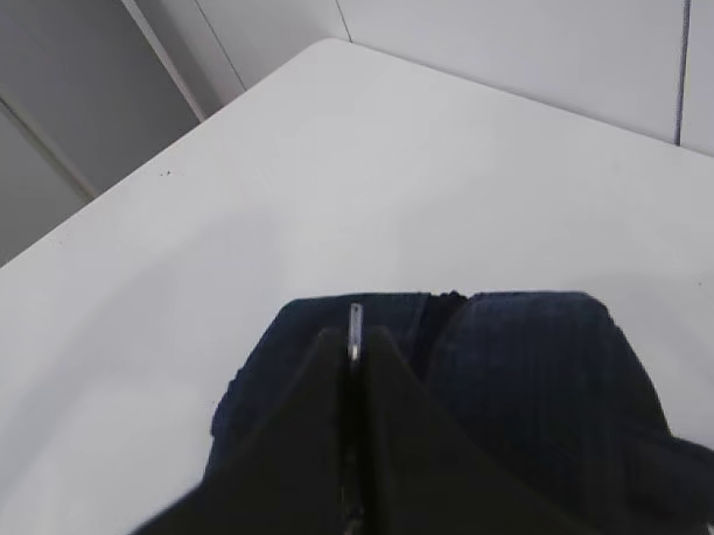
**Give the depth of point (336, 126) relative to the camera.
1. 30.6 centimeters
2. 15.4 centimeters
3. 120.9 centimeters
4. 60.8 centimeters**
4

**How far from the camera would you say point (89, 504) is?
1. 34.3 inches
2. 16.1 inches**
2

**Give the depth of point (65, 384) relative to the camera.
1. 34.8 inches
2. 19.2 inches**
2

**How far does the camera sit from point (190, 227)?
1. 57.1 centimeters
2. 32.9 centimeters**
1

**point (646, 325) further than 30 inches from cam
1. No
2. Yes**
1

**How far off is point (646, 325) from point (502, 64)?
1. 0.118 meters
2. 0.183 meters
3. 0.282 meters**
3

